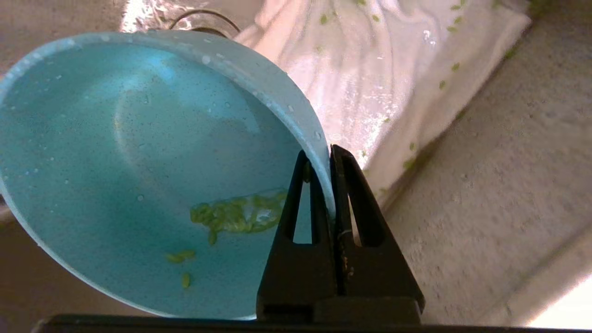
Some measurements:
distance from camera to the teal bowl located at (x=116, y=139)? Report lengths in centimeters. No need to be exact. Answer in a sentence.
It's 15 cm away.

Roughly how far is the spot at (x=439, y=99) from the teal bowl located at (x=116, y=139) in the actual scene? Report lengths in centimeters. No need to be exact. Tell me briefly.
Just about 29 cm.

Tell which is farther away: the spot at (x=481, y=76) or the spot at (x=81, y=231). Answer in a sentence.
It would be the spot at (x=481, y=76).

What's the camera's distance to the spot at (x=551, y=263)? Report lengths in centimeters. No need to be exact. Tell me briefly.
Depth: 14 cm.

